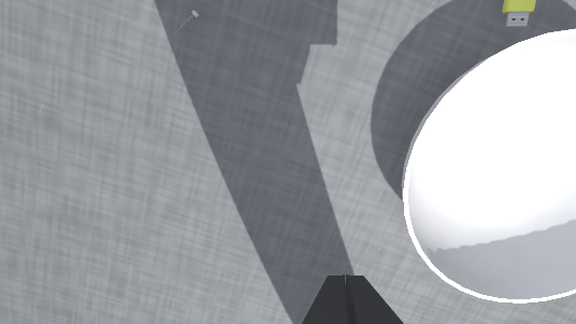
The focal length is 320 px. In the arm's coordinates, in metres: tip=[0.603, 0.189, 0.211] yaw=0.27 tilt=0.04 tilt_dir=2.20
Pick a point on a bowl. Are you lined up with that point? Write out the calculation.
Bowl: at (540, 167)
Spot straight below the gripper: (334, 171)
Error right in the picture ~ 0.170 m
Error up in the picture ~ 0.007 m
Picture right, in the arm's axes = (cos(yaw), sin(yaw)) = (cos(0.27), sin(0.27)) = (0.964, 0.267)
Picture up, in the arm's axes = (-sin(yaw), cos(yaw)) = (-0.267, 0.964)
Move = error right * picture right + error up * picture up = 0.170 * (0.964, 0.267) + 0.007 * (-0.267, 0.964) = (0.162, 0.052) m
Goal = tip + move = (0.603, 0.189) + (0.162, 0.052) = (0.765, 0.241) m
Length of the move = sqrt(0.162**2 + 0.052**2) = 0.170 m
Lined up (within 0.02 m)? 0.170 >= 0.02, so no
